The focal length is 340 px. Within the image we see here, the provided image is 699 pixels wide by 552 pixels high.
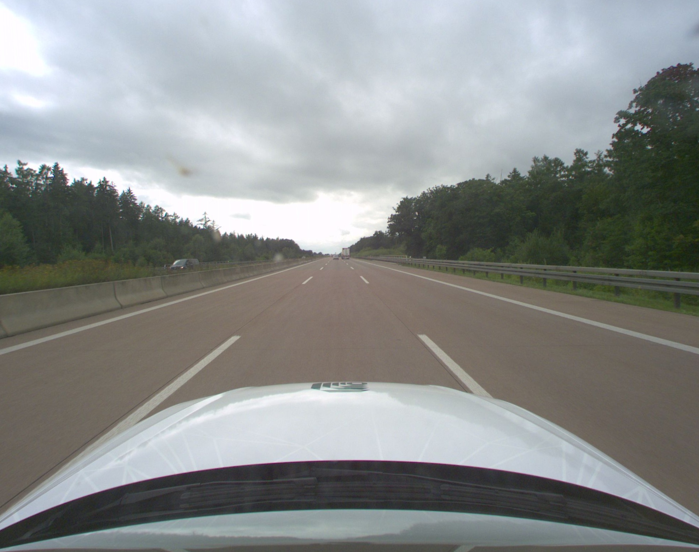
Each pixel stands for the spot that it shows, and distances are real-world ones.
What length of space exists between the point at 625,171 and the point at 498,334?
40673 millimetres

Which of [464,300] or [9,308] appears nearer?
[9,308]

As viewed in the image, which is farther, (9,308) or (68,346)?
(9,308)

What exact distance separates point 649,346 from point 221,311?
30.0ft

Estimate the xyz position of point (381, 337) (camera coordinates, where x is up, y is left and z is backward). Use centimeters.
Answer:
(-110, -56, -647)

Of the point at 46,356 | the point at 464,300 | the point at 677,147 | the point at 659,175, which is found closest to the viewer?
the point at 46,356

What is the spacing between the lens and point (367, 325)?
293 inches

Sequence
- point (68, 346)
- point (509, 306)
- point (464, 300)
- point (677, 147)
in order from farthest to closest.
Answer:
point (677, 147) > point (464, 300) > point (509, 306) > point (68, 346)

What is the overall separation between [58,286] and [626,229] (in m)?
57.7

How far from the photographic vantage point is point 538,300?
1105 cm

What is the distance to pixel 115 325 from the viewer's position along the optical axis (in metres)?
7.54

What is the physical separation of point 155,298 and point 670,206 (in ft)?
142

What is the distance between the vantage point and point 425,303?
10620 millimetres

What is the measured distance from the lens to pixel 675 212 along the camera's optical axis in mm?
32989

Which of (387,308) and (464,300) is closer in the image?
(387,308)

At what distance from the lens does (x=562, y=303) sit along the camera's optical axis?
1055 centimetres

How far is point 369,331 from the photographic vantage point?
6.95 meters

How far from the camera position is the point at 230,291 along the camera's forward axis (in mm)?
14849

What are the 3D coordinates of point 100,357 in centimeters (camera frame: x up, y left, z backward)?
(-123, 384, -521)

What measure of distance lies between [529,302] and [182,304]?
10895 millimetres

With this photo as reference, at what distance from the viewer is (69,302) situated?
326 inches

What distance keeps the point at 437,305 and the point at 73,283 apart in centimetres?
993

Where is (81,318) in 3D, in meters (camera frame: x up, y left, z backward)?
(-1.04, 6.79, -8.44)
